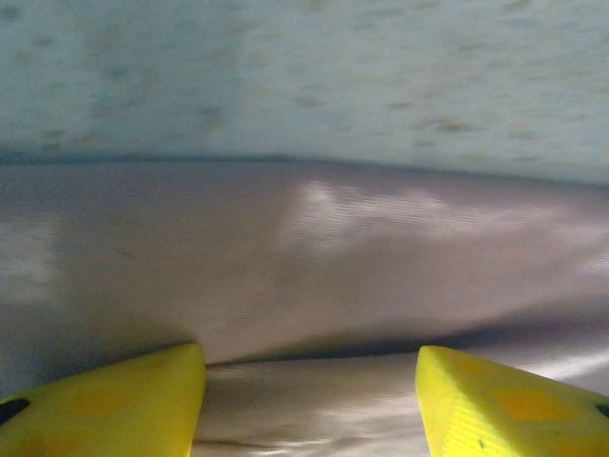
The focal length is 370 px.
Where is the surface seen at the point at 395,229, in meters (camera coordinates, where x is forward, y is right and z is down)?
(0.095, 0.023, 0.001)

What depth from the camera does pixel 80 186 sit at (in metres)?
0.073

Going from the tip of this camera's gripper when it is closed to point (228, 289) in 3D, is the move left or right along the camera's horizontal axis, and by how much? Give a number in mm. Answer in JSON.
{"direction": "left", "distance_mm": 20}

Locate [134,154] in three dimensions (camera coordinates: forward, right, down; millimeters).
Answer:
(74, -34, -15)

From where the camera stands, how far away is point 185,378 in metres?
0.080

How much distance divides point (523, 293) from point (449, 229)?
0.126ft

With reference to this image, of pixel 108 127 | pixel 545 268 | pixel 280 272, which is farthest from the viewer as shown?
pixel 545 268

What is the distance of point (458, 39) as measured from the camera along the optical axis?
8.7 cm

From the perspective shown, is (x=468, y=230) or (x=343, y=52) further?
(x=468, y=230)

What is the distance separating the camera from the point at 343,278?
0.098 metres

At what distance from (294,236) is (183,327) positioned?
3.5 centimetres

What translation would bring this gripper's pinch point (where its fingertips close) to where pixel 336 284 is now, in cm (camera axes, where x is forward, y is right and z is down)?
(0.4, 0.7, -1.9)

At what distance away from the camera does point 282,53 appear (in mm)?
76

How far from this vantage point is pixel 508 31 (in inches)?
3.54

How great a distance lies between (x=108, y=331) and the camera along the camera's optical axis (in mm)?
85

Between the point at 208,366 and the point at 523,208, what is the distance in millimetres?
99

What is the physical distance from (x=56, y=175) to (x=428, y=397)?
0.304ft

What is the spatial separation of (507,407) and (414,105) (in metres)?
0.067

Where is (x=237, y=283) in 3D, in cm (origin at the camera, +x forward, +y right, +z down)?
(9.0, -1.6, 1.3)

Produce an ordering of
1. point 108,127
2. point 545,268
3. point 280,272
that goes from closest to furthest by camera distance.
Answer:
point 108,127
point 280,272
point 545,268

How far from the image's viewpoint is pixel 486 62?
0.091m

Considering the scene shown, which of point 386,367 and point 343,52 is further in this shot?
point 386,367

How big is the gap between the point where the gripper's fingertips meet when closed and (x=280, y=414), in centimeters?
2.4

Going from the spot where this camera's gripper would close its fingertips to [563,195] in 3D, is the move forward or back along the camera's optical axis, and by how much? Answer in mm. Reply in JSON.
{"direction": "forward", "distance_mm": 19}

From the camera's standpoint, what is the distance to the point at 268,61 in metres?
0.076

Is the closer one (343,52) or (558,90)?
(343,52)

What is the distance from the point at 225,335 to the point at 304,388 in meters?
0.029
